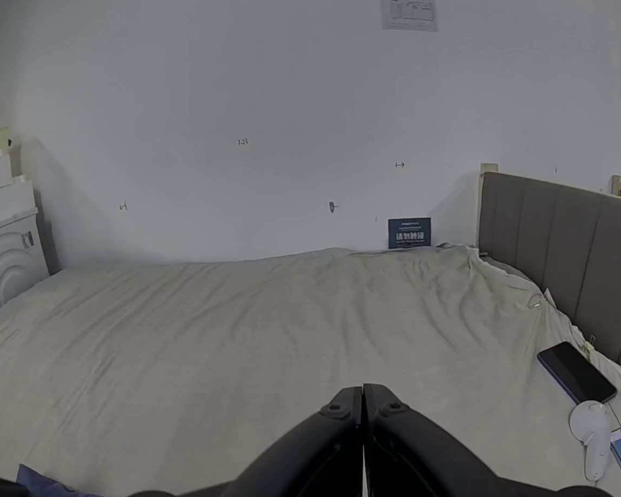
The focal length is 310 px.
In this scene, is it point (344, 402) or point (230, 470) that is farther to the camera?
point (230, 470)

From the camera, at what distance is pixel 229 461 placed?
0.362 m

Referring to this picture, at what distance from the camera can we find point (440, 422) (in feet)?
1.229

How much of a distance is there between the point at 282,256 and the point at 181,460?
903mm

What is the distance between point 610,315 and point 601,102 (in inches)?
50.73

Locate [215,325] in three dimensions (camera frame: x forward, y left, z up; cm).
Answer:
(72.4, 23.8, -18.5)

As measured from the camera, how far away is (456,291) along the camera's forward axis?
0.732 meters

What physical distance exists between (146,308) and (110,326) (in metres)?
0.133

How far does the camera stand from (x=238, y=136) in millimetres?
1161

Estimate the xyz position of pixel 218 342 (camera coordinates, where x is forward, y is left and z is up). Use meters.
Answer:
(0.652, 0.212, -0.206)

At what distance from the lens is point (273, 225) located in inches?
49.15

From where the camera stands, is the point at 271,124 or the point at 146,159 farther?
the point at 146,159

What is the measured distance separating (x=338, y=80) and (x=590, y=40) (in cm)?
127.5

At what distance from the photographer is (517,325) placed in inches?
21.12

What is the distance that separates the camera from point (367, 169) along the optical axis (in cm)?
114.8

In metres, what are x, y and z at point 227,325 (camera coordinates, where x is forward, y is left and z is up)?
(0.722, 0.207, -0.183)

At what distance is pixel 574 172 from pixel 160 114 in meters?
1.871

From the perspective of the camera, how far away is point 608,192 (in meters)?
1.008

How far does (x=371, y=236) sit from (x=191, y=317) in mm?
757

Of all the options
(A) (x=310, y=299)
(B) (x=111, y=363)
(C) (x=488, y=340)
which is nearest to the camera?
(C) (x=488, y=340)

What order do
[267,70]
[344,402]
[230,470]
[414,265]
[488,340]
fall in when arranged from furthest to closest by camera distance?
1. [267,70]
2. [414,265]
3. [488,340]
4. [230,470]
5. [344,402]

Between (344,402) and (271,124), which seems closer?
(344,402)

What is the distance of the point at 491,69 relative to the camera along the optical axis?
3.148 feet
